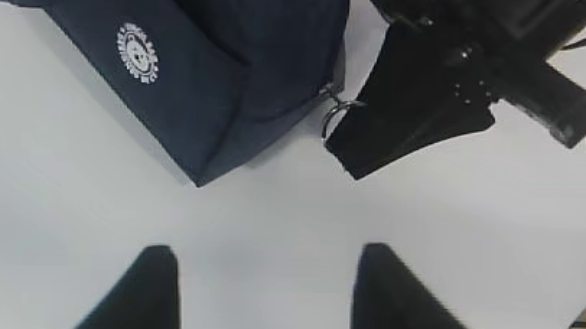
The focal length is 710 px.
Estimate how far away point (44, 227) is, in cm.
40.6
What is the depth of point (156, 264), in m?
0.11
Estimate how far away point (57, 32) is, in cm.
46.4
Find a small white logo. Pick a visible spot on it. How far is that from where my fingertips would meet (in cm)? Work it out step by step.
Where the fingertips would meet: at (266, 295), depth ≈ 12.0 cm
Small white logo: at (134, 48), depth ≈ 36.1 cm
Forward = object depth - fingertip depth = 36.1 - 12.0 = 24.1 cm
Right of the fingertips ≈ -6.3 cm
Down from the fingertips ≈ -6.2 cm
Total distance = √(forward² + right² + down²) = √(24.1² + (-6.3)² + (-6.2)²) = 25.7 cm
